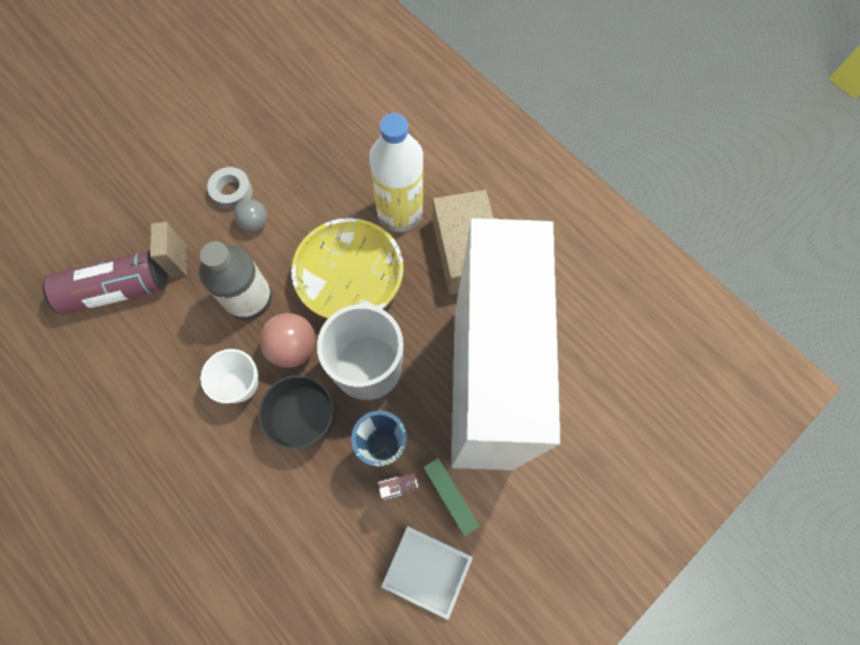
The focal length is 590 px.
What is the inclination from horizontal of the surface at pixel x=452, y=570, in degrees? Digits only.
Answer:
0
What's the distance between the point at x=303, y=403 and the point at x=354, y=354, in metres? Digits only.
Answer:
0.088
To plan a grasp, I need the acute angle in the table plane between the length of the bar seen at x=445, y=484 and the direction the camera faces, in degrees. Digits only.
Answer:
34
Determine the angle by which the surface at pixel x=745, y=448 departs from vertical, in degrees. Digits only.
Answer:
90
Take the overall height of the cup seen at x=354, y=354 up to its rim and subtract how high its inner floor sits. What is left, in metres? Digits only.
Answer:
0.097
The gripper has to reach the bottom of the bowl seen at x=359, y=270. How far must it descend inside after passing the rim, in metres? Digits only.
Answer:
0.027
